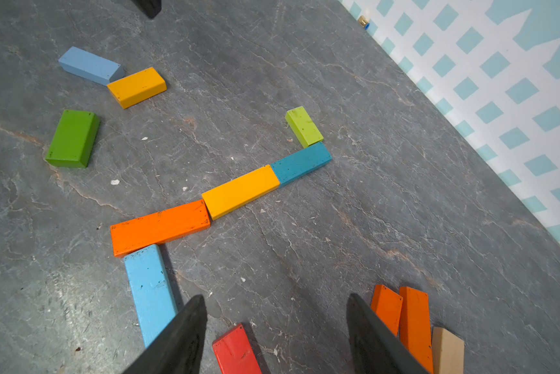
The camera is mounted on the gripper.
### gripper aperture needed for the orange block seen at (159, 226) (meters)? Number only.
0.031

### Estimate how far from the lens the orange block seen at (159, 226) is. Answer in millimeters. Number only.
222

